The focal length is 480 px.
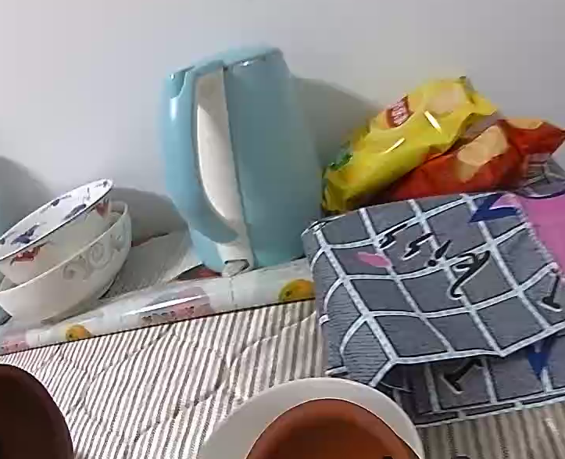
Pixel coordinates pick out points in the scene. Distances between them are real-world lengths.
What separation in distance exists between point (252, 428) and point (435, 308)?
0.471 ft

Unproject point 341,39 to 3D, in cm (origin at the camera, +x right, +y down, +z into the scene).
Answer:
(5.1, -20.9, 49.9)

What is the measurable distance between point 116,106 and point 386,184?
0.345 m

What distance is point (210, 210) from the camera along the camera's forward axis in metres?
0.383

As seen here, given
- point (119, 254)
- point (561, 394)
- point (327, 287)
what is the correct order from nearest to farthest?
1. point (561, 394)
2. point (327, 287)
3. point (119, 254)

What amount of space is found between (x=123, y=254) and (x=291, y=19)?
0.306 metres

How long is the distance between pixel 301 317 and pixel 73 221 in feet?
0.862

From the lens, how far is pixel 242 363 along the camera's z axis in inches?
14.77

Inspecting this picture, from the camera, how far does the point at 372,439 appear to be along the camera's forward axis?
4.26 inches

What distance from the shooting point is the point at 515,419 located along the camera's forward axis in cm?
25.7

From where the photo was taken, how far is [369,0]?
0.474m

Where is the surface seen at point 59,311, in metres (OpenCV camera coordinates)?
(-0.246, 0.070, 0.477)

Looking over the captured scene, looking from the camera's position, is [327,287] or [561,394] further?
[327,287]

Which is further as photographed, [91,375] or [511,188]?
[91,375]

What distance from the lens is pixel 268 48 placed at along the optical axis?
42.5cm

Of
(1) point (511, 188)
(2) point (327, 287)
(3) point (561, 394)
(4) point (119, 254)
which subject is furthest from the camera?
(4) point (119, 254)

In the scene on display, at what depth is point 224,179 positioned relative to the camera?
414 mm

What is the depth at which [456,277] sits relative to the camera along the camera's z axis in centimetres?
32.5

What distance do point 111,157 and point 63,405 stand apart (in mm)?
313

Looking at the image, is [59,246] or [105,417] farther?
[59,246]

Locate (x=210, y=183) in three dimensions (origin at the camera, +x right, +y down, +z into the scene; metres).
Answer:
(-0.063, -0.041, 0.415)

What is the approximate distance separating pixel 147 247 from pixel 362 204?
0.943 feet

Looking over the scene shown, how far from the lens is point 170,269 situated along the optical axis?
54.0 centimetres
